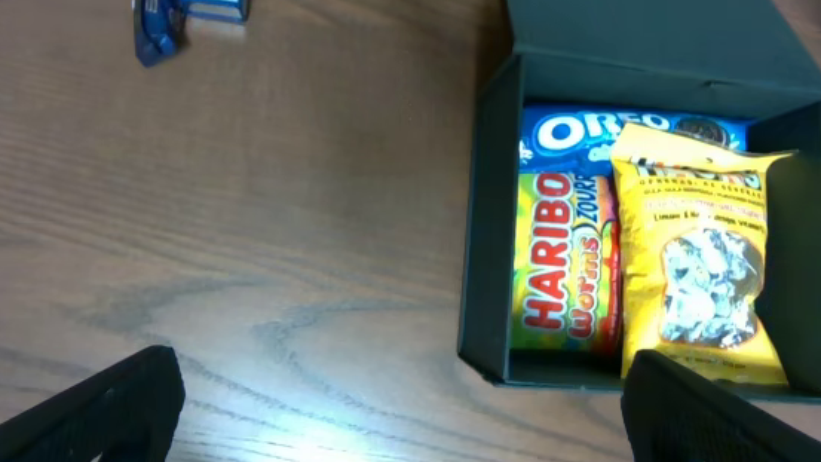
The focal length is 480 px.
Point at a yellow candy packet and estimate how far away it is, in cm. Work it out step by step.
Position in the image: (689, 183)
Edge pixels: (620, 252), (763, 255)
Apparent size = √((763 − 620)² + (255 − 252)²) = 143 px
True size ≈ 8.5 cm
Depth = focal length × true size ÷ apparent size = 480 × 8.5 ÷ 143 = 28.5 cm
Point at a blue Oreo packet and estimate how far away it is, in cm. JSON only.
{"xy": [567, 131], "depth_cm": 30.2}
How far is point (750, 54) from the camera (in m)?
0.295
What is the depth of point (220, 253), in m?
0.311
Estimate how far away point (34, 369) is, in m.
0.289
